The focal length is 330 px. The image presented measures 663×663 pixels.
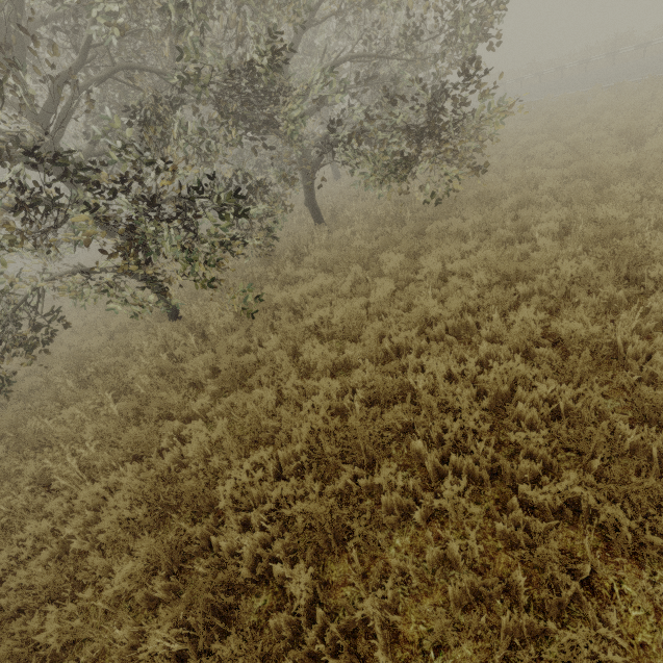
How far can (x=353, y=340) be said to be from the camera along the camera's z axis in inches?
264

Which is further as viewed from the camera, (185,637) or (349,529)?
(349,529)

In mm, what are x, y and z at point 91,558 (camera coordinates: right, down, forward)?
(-2957, 2786, 4095)

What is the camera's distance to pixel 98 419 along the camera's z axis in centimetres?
642

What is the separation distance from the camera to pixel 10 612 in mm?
4018

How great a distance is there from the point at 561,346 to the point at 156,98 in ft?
26.8

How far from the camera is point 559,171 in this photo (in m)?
9.65

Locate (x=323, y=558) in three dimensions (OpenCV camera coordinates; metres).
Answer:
(-0.09, 2.43, 3.57)

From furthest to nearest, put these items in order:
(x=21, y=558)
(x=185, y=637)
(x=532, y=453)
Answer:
(x=21, y=558) > (x=532, y=453) > (x=185, y=637)

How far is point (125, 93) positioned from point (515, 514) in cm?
1263

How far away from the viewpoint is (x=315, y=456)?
445 centimetres

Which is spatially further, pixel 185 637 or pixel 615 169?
pixel 615 169

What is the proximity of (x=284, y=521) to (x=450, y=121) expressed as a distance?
8636 mm

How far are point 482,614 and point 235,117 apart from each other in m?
9.41

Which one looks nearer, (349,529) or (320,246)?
(349,529)

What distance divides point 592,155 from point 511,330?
8604mm

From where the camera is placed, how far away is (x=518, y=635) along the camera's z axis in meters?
2.60

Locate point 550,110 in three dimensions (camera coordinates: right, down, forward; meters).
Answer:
(10.46, -10.58, 15.95)

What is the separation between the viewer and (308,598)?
127 inches

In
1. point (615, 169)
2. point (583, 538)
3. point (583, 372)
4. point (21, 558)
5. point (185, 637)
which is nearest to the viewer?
point (583, 538)

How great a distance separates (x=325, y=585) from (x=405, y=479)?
1326mm

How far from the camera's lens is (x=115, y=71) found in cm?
687

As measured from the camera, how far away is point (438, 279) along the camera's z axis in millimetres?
7131
